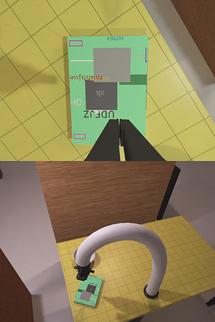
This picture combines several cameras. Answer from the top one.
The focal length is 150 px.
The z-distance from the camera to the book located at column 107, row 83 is 24 centimetres.
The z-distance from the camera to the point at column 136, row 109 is 25 centimetres.
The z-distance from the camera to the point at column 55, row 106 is 27 centimetres.
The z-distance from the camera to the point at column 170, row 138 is 27 centimetres.
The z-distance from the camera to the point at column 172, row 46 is 89 centimetres.
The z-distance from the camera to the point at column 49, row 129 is 28 centimetres.
